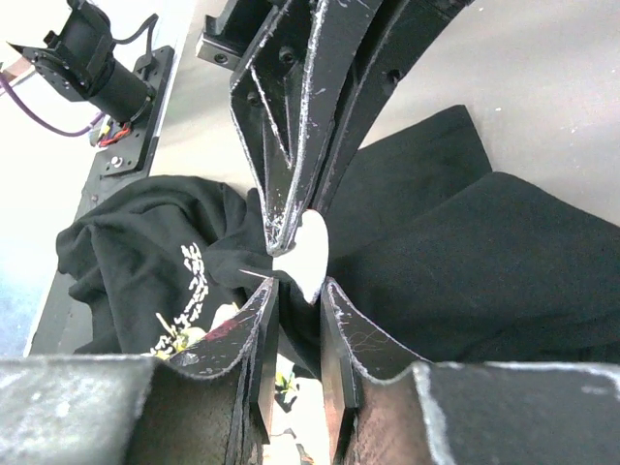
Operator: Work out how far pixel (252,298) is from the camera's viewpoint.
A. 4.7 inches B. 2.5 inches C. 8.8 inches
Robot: A
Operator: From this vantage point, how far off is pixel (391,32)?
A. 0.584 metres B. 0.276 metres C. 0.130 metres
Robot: C
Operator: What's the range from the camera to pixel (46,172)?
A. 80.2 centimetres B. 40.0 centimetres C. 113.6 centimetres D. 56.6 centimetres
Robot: D
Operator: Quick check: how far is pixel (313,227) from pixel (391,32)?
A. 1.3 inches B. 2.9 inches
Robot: B
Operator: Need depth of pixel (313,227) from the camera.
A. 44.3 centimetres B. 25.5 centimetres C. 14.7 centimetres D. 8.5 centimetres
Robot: C
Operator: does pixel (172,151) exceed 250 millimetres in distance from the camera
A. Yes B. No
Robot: A
